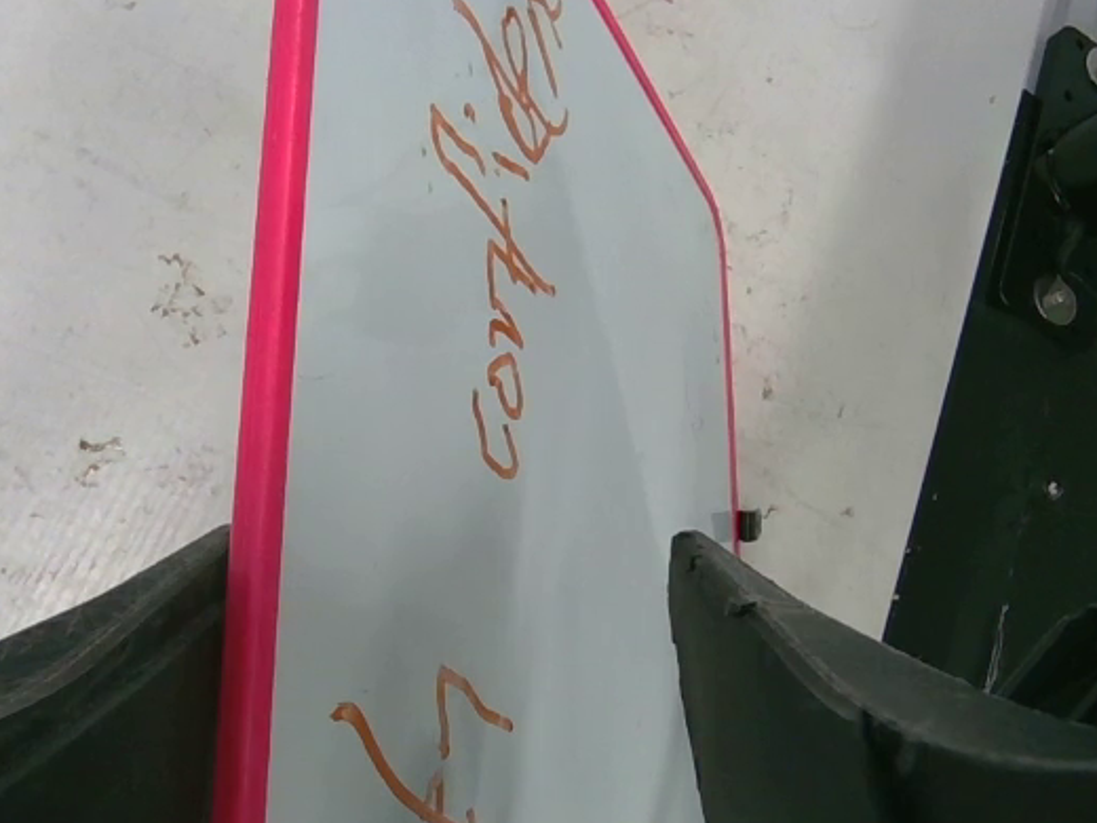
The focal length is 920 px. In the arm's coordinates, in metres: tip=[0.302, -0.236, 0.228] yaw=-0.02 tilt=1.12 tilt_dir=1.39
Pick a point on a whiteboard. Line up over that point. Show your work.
Whiteboard: at (484, 433)
Where the gripper would land: (443, 553)
Error right in the picture ≈ 0.011 m
Error up in the picture ≈ 0.025 m
Picture right, in the arm's axes = (cos(yaw), sin(yaw)) = (cos(-0.02), sin(-0.02)) = (1.000, -0.020)
Picture up, in the arm's axes = (-sin(yaw), cos(yaw)) = (0.020, 1.000)
Move = error right * picture right + error up * picture up = 0.011 * (1.000, -0.020) + 0.025 * (0.020, 1.000) = (0.011, 0.025) m
New position = tip + move = (0.302, -0.236) + (0.011, 0.025) = (0.313, -0.211) m
Length of the move = sqrt(0.011^2 + 0.025^2) = 0.027 m
Already lined up (within 0.02 m)? 0.027 >= 0.02, so no
